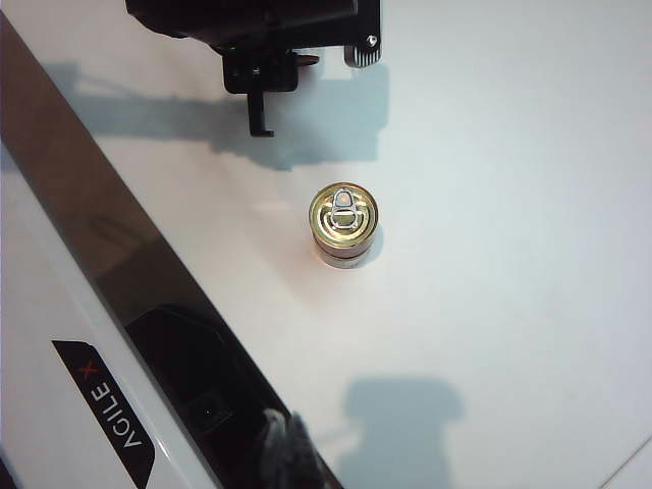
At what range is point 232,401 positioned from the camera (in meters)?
0.979

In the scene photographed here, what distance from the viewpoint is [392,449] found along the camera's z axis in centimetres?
37.9

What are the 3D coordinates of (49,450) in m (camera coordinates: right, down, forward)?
(-0.230, 0.169, 0.378)

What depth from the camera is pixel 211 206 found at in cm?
43.5

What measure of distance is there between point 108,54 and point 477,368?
0.471m

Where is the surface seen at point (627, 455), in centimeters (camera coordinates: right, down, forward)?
(24.1, 17.4, 37.8)

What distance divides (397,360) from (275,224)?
164mm

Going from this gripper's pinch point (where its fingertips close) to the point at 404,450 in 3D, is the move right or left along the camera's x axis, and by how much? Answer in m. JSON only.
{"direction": "right", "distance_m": 0.068}

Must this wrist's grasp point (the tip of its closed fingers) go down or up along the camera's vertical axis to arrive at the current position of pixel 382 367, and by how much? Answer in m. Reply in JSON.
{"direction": "down", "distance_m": 0.069}

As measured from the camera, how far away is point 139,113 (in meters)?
0.460

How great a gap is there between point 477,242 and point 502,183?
0.213 ft

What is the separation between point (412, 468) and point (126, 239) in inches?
12.48

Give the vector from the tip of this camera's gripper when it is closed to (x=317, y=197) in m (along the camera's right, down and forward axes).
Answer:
(-0.002, -0.073, 0.266)

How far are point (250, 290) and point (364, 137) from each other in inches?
7.28

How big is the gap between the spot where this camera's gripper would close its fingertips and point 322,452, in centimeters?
31.3

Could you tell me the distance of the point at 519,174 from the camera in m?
0.444

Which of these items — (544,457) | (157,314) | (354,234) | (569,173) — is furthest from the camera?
(157,314)

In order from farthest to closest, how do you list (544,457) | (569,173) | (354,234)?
(569,173), (544,457), (354,234)

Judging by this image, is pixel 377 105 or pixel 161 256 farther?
pixel 377 105

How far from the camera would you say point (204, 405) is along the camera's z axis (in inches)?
38.31

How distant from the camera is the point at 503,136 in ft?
1.493

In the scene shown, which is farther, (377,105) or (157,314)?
(157,314)

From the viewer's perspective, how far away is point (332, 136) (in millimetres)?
455

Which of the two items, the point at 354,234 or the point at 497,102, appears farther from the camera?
the point at 497,102

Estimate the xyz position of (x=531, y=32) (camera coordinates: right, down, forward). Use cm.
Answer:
(20.8, -22.0, 48.7)

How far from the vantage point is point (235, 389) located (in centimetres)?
98.7

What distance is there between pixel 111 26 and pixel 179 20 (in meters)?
0.298
